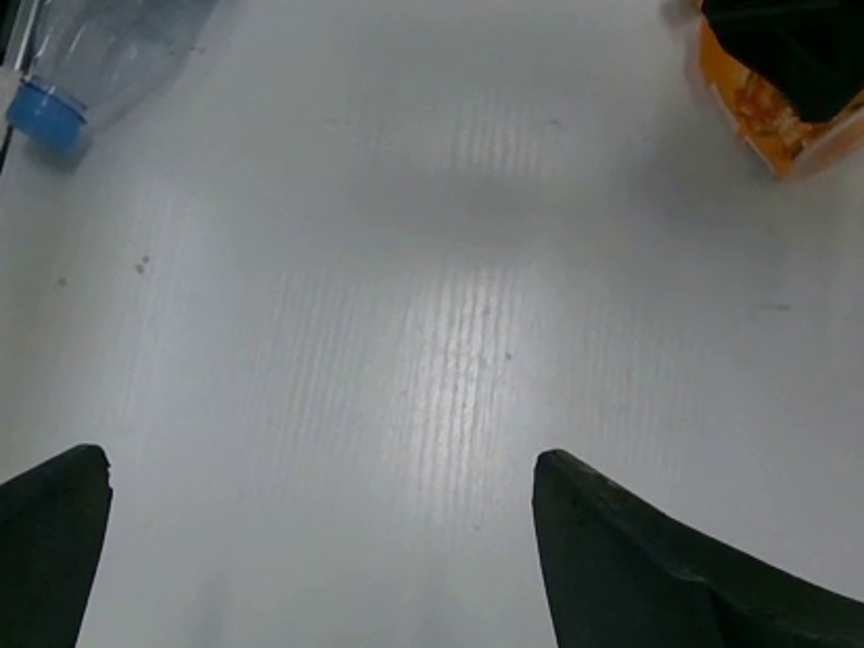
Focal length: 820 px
Must the jaws be moved left so they line up with the blue cap? Return a boolean. -> True
The blue cap: how far in front of the fingers, along the direction the hand points (centimetres)? Digits only. -> 25.2
